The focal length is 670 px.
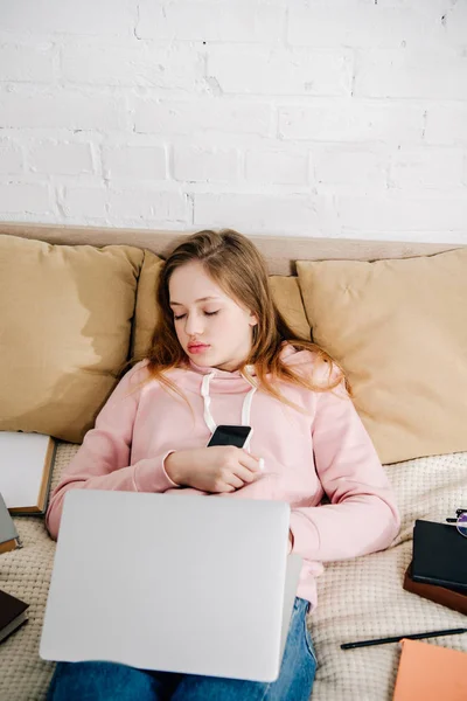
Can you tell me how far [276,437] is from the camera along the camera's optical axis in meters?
1.20

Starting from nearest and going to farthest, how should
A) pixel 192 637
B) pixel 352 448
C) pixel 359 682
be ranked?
pixel 192 637 < pixel 359 682 < pixel 352 448

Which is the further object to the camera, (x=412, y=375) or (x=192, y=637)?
(x=412, y=375)

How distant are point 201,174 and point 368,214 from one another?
41cm

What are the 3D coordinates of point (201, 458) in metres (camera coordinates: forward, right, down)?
(1.07, -0.05, 0.17)

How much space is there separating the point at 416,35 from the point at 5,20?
89cm

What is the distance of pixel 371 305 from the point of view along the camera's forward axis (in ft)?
4.66

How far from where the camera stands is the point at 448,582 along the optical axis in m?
1.01

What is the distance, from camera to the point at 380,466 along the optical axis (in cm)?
122

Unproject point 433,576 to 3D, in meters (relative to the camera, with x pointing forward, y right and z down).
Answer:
(1.03, 0.31, 0.35)

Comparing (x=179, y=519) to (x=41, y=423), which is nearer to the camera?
(x=179, y=519)

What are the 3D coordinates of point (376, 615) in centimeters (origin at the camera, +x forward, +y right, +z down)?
(103, 22, 41)

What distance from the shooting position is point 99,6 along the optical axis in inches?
56.6

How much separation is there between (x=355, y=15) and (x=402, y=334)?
68cm

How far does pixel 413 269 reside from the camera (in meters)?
1.46

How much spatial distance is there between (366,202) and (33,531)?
40.4 inches

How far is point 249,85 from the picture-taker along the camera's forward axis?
149 cm

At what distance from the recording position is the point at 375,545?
3.76 feet

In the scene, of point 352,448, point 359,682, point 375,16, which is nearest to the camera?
point 359,682

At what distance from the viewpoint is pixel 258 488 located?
1084 millimetres

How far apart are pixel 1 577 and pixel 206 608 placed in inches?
18.0

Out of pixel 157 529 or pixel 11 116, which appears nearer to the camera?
pixel 157 529

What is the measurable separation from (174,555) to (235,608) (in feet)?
0.30
